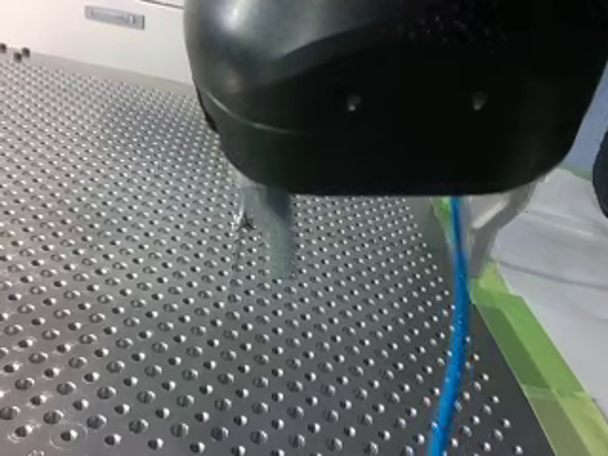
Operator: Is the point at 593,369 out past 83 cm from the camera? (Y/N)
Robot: N.
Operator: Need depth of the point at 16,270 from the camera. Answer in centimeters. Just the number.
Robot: 38.8
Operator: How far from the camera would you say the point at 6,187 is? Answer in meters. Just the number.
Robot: 0.475
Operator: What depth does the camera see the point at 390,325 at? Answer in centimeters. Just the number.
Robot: 41.3
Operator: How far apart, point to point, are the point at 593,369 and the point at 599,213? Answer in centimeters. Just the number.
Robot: 47.4
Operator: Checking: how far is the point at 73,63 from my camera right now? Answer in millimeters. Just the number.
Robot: 800
